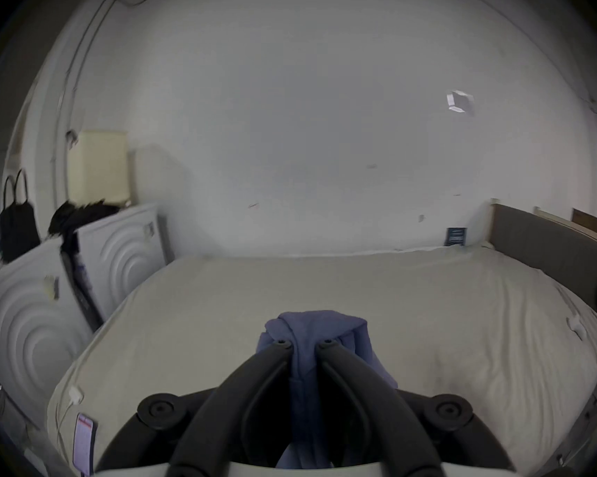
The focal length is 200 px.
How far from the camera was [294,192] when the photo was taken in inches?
41.22

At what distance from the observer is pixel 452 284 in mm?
625

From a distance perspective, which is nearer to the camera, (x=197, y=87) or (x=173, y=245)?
(x=197, y=87)

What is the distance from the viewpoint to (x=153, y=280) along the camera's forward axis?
2.452 feet

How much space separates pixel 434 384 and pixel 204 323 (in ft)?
2.063

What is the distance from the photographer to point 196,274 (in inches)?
32.47

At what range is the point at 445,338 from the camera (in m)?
0.389

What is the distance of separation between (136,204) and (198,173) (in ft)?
1.999

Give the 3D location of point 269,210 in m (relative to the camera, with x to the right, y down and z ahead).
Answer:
(-0.159, -0.158, 1.083)

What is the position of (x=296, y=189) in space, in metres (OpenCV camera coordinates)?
(-0.014, -0.263, 1.043)

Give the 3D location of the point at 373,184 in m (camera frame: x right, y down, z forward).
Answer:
(0.408, -0.297, 1.008)

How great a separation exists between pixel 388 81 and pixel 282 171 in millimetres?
821

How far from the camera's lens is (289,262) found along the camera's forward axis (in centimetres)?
93.6

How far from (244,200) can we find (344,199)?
0.554 meters

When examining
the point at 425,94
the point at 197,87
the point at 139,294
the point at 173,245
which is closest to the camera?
the point at 139,294

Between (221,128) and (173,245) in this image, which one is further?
(173,245)

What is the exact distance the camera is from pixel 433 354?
354 millimetres

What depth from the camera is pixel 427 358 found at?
35.1 cm

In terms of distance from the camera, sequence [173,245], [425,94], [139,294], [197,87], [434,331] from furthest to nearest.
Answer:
[173,245]
[197,87]
[425,94]
[139,294]
[434,331]

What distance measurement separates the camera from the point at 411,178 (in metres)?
0.980

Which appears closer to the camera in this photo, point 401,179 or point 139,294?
point 139,294

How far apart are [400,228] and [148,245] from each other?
4.805ft

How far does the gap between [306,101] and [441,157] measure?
84.9 centimetres
